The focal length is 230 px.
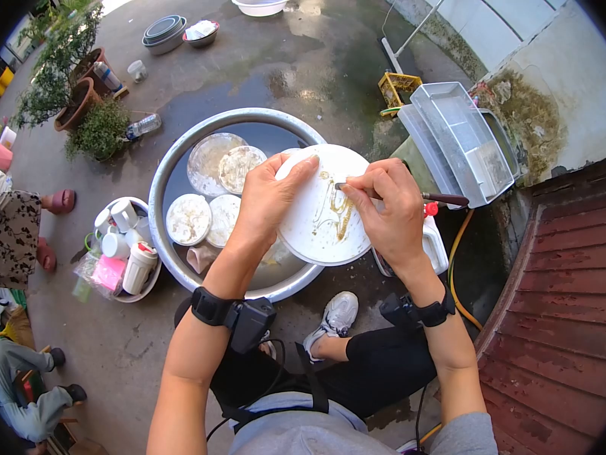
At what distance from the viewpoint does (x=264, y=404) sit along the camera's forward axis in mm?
356

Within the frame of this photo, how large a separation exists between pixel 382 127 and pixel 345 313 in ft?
2.295

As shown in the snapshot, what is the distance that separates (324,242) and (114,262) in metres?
0.689

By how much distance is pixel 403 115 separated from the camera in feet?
1.585

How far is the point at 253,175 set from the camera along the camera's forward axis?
253 mm

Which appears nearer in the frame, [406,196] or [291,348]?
[406,196]

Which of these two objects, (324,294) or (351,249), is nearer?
(351,249)

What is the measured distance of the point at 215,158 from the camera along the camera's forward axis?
24.80 inches

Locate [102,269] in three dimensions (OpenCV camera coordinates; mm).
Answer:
(-620, 121, 510)

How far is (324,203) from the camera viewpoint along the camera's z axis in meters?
0.271

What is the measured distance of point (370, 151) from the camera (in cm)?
79.5

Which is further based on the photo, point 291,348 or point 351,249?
point 291,348

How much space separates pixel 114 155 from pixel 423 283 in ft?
3.686

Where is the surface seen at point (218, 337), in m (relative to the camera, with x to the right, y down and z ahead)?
(-0.099, 0.128, 0.238)

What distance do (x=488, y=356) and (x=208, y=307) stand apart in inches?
30.84

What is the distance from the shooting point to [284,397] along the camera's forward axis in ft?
1.211

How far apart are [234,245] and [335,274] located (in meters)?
0.545

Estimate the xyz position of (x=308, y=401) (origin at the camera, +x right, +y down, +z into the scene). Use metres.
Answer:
(0.009, 0.339, 0.364)

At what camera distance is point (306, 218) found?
0.268 m

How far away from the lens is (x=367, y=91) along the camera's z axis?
3.084ft

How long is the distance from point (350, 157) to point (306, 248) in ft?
0.407
